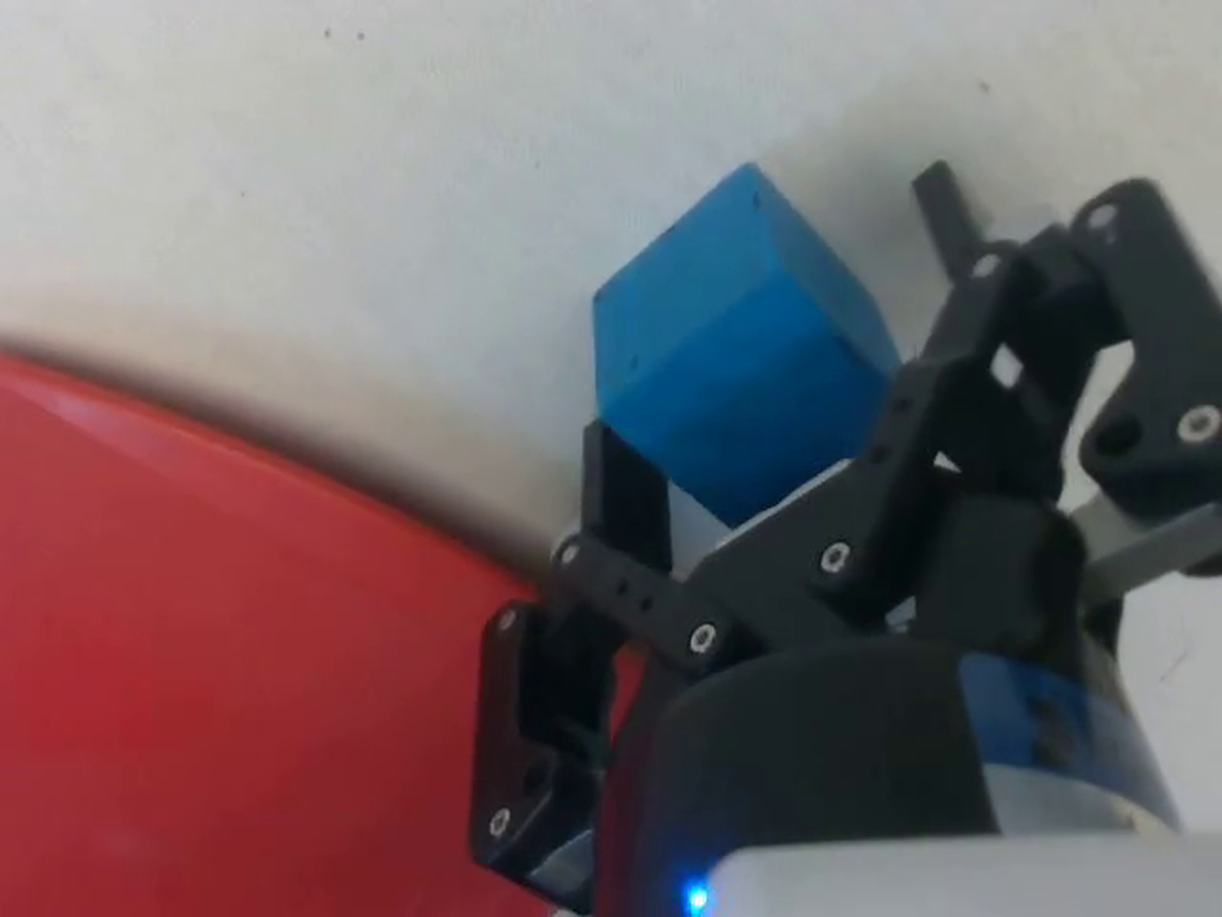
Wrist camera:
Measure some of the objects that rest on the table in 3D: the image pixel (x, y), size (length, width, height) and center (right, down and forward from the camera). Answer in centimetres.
blue cube: [737, 352], [5.0, 4.4, 5.2], [2.8, -2.7, 25.4] cm

